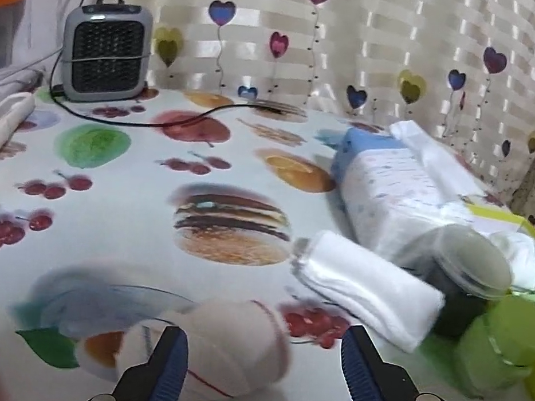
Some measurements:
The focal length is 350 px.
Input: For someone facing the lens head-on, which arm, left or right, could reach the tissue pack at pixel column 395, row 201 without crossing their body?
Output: left
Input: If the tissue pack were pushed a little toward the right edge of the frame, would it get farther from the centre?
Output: yes
